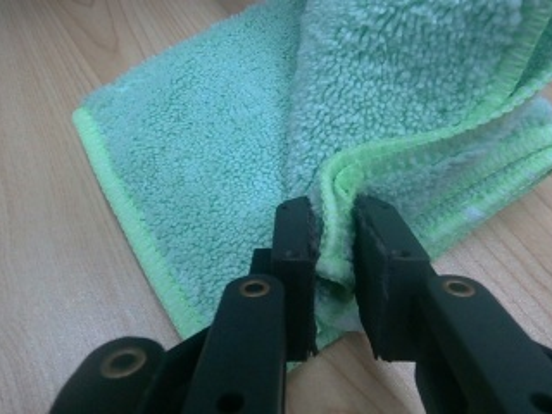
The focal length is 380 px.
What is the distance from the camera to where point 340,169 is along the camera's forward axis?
3.73 inches

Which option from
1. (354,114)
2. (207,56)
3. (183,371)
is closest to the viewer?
(183,371)

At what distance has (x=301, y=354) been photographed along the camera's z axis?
0.078 m

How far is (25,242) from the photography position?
0.138 metres

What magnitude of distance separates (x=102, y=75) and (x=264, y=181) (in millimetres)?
103

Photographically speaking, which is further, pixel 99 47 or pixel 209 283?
pixel 99 47

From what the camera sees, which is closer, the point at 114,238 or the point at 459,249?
the point at 459,249

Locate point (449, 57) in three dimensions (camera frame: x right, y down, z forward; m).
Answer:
(0.045, -0.039, 0.094)

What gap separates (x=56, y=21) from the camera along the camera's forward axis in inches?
7.56

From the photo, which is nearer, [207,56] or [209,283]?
[209,283]

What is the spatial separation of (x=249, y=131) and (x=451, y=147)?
0.222 feet

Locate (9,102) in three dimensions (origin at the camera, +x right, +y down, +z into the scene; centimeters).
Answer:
(-11.6, -4.6, 17.0)

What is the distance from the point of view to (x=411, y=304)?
6.9 cm

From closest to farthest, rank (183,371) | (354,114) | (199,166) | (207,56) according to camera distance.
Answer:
(183,371), (354,114), (199,166), (207,56)

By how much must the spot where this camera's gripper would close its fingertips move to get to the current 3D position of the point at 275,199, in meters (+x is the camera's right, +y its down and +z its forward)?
(-0.016, -0.009, 0.002)

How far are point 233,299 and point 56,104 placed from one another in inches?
5.70

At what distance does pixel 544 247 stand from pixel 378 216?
0.067m

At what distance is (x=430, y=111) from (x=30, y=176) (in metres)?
0.147

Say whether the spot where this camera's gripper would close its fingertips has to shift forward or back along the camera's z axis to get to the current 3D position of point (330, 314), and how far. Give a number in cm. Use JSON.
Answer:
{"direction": "back", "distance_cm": 2.1}

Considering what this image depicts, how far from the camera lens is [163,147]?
0.146 meters

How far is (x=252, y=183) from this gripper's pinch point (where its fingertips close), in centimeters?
2.8

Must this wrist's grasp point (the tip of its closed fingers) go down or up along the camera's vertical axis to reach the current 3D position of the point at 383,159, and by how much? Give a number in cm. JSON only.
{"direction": "up", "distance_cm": 1.8}

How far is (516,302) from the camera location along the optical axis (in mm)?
106

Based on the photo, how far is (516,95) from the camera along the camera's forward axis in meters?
0.092

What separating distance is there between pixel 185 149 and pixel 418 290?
103 millimetres

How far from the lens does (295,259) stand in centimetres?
7.3

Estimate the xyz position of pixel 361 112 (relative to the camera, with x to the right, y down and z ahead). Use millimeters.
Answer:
(24, -26, 102)
